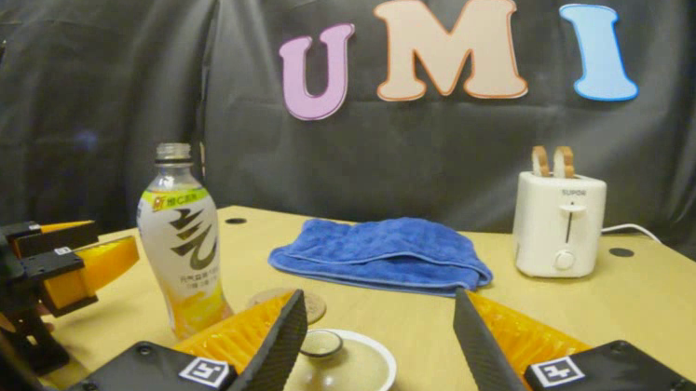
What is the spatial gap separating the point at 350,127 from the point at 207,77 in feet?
2.464

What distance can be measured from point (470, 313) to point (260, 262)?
1.362ft

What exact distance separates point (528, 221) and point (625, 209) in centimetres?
37.3

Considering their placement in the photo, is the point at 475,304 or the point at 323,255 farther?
the point at 323,255

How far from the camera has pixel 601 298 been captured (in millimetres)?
264

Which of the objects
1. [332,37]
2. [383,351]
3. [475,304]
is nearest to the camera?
[475,304]

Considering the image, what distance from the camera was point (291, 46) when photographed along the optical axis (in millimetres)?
880

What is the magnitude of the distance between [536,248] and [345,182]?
572 mm

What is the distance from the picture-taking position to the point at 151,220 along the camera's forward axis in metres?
0.160

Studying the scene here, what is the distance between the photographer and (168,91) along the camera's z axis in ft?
3.020

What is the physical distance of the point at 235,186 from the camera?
1047 millimetres

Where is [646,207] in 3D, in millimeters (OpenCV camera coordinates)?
(665, 49, 423)

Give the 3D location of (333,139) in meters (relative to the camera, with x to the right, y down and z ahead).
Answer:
(-0.045, -0.183, 0.846)

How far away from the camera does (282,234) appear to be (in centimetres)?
65.3

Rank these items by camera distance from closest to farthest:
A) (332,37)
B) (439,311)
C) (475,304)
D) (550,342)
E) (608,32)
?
(550,342) → (475,304) → (439,311) → (608,32) → (332,37)

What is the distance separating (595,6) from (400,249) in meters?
0.818

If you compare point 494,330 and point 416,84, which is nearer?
point 494,330

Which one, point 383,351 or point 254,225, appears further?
point 254,225

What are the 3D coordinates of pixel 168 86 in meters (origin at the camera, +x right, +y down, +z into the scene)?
(-0.699, -0.443, 0.916)

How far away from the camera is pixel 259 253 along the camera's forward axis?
52.0 centimetres

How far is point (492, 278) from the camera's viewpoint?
35.7 cm

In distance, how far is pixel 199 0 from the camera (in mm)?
935

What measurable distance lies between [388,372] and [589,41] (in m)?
0.814
